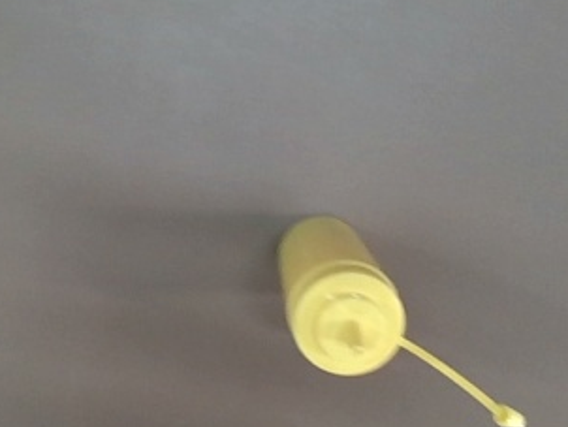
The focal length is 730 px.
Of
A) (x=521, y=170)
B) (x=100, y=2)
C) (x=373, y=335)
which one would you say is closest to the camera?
(x=373, y=335)

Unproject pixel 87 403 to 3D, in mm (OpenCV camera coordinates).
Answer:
(-164, 159, 584)

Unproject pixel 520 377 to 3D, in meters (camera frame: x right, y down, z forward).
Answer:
(0.185, 0.131, 0.595)

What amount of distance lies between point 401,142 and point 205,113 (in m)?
0.146

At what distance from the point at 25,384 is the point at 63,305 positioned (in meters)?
0.079

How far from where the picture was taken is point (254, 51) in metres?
0.541

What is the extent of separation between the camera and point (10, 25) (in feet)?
1.732

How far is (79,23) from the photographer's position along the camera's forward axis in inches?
20.89

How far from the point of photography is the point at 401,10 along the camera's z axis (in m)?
0.541

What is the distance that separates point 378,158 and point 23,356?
325 millimetres

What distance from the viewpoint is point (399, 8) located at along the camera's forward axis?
1.774ft

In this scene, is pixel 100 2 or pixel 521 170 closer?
pixel 100 2

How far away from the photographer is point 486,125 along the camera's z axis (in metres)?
0.558

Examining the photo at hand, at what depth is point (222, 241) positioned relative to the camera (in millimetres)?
565

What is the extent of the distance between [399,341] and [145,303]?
237mm

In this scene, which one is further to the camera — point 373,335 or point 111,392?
point 111,392

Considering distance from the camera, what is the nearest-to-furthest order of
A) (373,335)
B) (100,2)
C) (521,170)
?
(373,335), (100,2), (521,170)

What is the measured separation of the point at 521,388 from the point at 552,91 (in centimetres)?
23.0

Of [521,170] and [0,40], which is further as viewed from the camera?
[521,170]

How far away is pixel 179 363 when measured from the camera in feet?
1.908

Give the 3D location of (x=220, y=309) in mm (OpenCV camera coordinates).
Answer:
(-51, 77, 575)

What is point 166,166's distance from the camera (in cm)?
55.2

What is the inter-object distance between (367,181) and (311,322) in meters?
0.181
